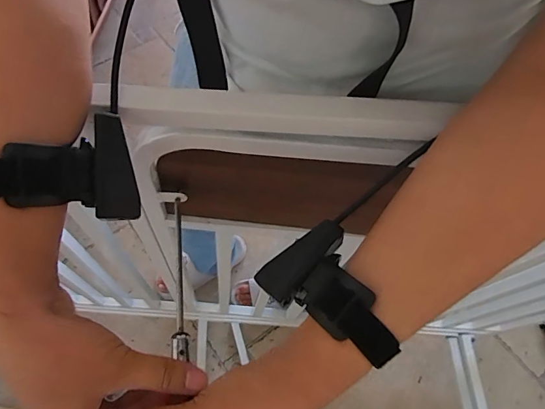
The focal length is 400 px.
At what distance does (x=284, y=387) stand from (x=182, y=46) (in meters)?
0.41

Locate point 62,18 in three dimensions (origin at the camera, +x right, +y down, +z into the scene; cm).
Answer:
(-12.8, -11.1, 23.4)

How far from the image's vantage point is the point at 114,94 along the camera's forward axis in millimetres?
271

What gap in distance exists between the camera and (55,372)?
20.4cm

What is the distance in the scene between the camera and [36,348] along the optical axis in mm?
200

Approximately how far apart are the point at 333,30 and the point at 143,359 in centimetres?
24.6

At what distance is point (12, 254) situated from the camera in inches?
7.98

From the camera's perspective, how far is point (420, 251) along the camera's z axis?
0.25 meters

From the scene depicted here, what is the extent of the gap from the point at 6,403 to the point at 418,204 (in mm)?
1129

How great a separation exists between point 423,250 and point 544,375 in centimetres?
121.2

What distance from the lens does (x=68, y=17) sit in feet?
0.78

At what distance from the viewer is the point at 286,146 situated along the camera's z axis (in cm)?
33.8

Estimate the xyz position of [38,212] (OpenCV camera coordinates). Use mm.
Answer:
(-136, 5, 218)

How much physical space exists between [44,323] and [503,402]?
1.24 m

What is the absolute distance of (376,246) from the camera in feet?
0.86

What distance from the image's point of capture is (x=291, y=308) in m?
0.94

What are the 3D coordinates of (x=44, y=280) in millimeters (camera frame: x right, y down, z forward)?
(-134, 45, 218)
